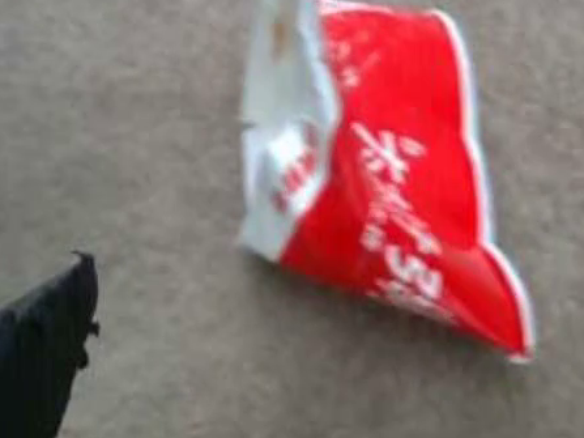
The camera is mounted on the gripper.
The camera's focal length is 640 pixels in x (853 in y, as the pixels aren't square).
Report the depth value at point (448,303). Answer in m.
0.211 meters.
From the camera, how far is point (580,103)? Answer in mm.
314 millimeters.
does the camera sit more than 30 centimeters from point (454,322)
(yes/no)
No.
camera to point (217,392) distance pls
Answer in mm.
231 millimeters.
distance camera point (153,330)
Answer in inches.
9.7 inches.
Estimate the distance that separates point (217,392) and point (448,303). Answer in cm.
8.6 centimeters.
